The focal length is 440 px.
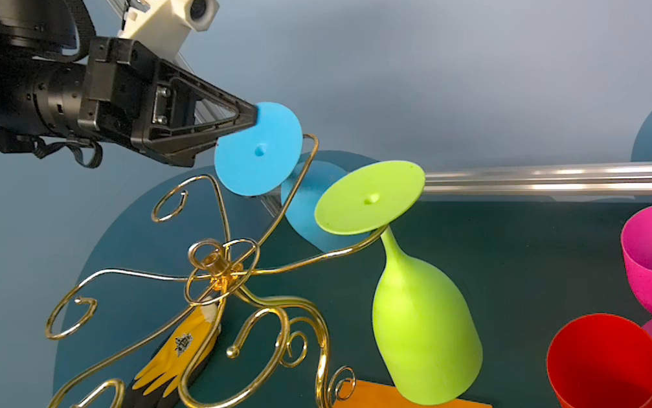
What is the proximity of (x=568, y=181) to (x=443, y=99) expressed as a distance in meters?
0.22

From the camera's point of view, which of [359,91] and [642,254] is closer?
[642,254]

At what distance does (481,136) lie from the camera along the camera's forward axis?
0.66 m

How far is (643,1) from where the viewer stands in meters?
0.42

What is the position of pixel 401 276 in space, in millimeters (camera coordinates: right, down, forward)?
(56, 49, 312)

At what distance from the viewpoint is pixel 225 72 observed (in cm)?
90.0

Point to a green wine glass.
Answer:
[423, 322]

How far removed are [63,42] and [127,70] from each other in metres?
0.07

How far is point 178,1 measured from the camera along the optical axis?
0.40 m

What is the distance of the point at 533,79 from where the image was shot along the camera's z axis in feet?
1.81

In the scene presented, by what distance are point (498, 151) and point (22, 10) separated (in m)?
0.55

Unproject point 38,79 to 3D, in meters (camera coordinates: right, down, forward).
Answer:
(-0.202, -0.083, 0.404)

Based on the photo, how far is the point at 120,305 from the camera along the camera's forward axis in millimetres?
898

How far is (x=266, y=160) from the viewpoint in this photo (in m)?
0.37

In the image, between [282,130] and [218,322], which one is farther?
[218,322]

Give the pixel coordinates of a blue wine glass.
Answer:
(258, 150)

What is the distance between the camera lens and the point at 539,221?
2.065 feet

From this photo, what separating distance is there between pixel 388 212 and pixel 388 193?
0.02 metres

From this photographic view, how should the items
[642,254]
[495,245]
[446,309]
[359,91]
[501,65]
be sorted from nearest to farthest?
[446,309]
[642,254]
[501,65]
[495,245]
[359,91]
